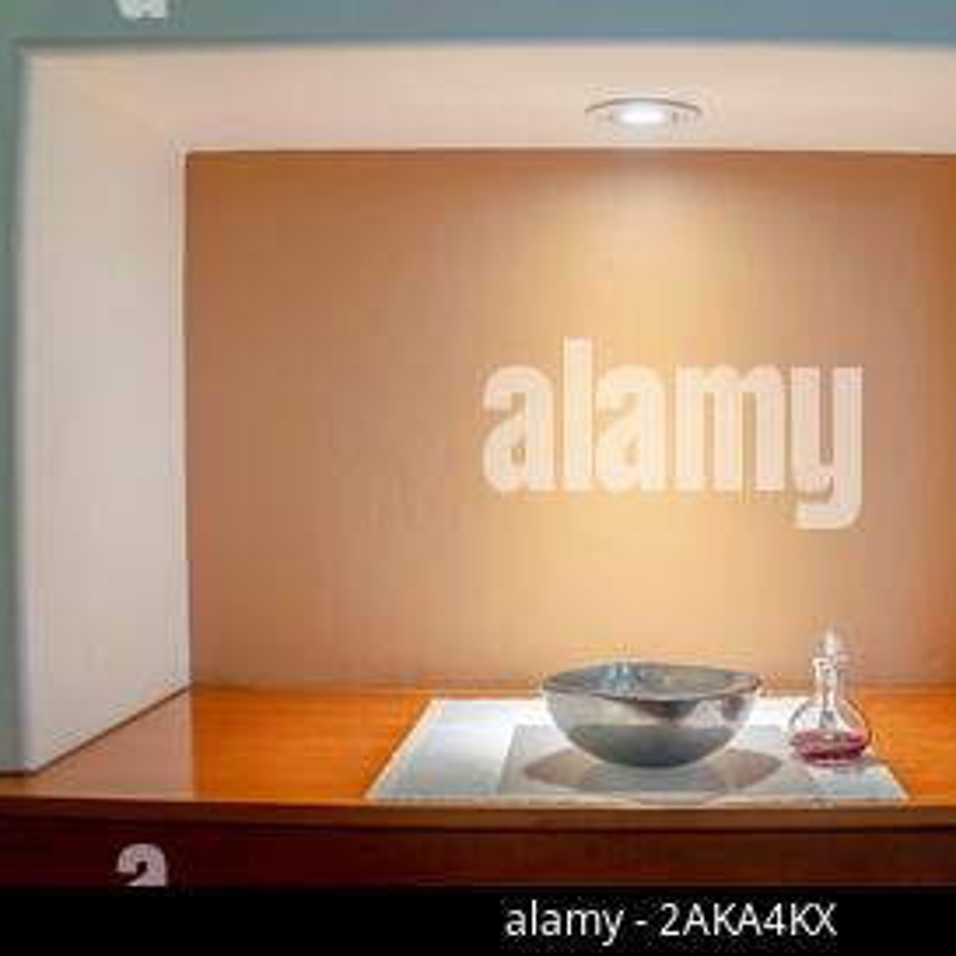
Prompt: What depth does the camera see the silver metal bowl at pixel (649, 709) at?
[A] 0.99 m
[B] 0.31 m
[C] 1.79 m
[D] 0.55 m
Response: [C] 1.79 m

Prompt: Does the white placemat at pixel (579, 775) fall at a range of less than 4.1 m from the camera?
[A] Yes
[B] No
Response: [A] Yes

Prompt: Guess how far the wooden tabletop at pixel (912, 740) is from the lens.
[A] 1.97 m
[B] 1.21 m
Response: [A] 1.97 m

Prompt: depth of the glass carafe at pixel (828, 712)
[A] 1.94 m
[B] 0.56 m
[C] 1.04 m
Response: [A] 1.94 m

